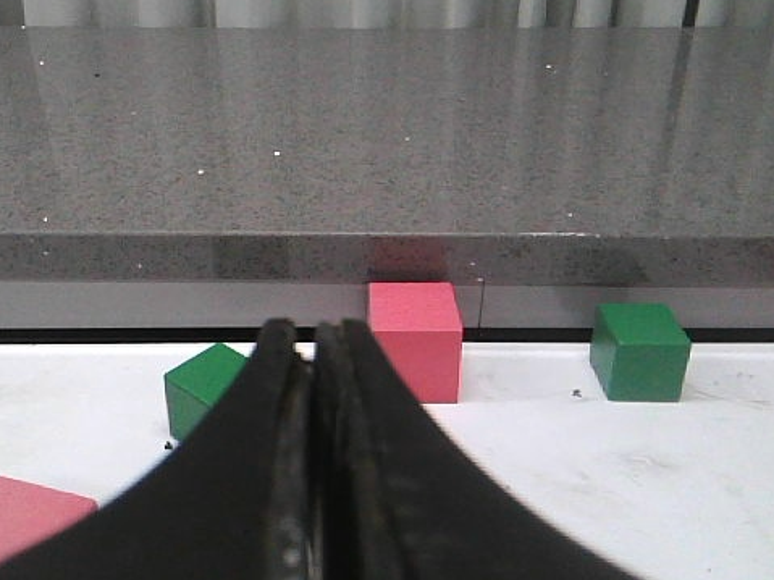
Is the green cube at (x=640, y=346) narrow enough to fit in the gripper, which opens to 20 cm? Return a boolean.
true
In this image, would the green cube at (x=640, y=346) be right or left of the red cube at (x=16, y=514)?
right
